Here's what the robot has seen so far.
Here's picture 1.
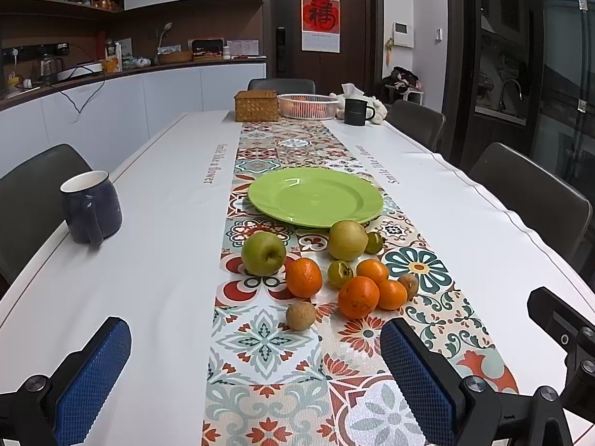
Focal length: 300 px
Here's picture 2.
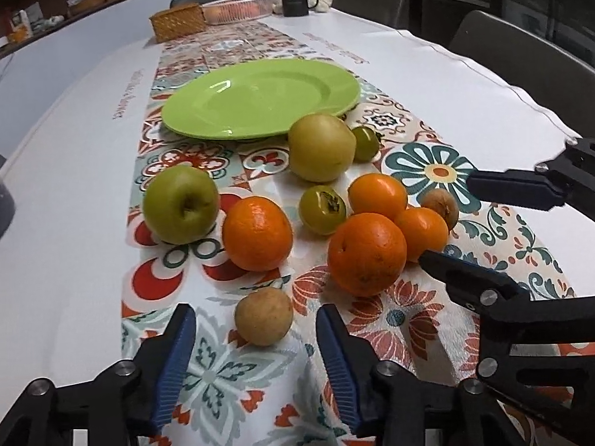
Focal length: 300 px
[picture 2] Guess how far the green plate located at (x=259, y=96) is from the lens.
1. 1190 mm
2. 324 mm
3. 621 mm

2

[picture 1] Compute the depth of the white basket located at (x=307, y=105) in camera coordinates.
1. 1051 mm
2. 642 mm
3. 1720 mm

1

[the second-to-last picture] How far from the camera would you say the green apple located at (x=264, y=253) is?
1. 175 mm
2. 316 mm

2

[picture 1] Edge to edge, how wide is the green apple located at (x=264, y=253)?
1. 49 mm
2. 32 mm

1

